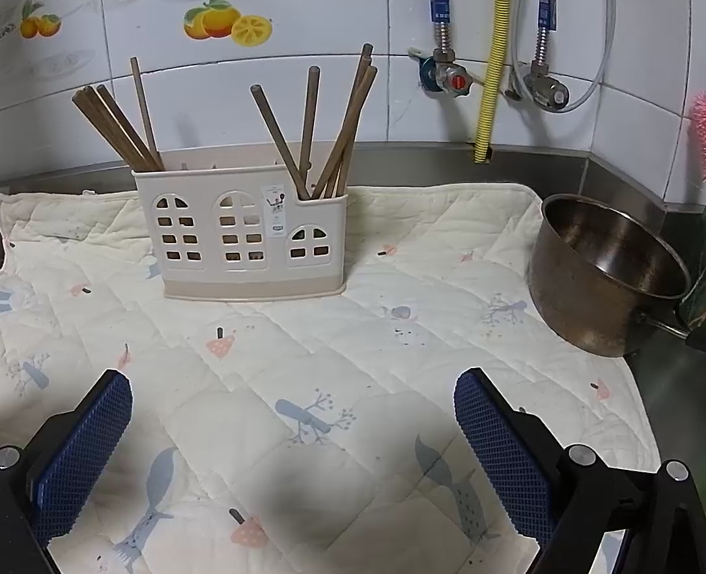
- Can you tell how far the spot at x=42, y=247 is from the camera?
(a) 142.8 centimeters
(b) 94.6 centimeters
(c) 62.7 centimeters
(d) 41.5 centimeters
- (d)
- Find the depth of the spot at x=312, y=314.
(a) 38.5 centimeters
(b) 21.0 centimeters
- (a)
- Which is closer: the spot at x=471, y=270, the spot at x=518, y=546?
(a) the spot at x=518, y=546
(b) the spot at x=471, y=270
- (a)
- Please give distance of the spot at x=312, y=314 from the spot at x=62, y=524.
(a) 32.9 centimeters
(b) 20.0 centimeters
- (a)
